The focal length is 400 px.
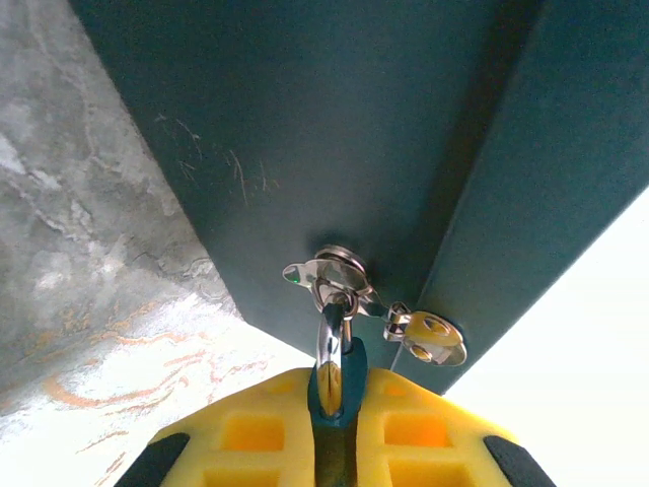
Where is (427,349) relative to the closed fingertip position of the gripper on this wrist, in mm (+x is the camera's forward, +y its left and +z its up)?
(3, -22, 10)

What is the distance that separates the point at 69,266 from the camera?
73 mm

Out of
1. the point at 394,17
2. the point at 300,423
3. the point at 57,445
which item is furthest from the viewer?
the point at 57,445

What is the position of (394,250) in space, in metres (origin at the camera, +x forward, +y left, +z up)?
(0.078, -0.013, -0.001)

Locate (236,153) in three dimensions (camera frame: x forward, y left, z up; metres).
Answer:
(0.074, 0.017, 0.017)

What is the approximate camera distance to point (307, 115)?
61 mm

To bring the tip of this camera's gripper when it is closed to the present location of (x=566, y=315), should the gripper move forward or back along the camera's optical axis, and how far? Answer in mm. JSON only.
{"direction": "forward", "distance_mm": 444}

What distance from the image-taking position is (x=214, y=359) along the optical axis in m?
0.148

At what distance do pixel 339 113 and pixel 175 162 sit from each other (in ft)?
0.134

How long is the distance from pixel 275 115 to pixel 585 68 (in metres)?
0.042

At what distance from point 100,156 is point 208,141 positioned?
1.9 centimetres

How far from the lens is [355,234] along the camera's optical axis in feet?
0.261

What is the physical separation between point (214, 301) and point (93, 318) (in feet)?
0.156

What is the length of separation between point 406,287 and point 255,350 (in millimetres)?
118

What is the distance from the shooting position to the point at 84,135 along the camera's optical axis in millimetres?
66

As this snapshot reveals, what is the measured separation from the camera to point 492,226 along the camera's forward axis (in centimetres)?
6.2

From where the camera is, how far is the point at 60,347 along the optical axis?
3.10 inches

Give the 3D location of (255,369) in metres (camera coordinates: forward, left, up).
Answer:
(0.195, 0.036, -0.061)

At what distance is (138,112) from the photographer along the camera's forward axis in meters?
0.072

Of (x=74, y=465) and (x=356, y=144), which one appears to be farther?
(x=74, y=465)

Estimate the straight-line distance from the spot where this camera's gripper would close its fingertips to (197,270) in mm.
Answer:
52

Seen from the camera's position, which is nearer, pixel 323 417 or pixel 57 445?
pixel 323 417

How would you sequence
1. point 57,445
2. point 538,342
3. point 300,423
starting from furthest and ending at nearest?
point 538,342
point 57,445
point 300,423

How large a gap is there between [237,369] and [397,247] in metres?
0.122

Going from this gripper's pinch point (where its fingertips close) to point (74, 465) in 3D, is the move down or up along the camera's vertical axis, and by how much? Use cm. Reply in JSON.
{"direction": "down", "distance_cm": 2.0}

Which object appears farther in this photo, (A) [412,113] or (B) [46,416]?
(B) [46,416]

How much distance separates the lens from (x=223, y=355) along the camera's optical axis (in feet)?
0.501
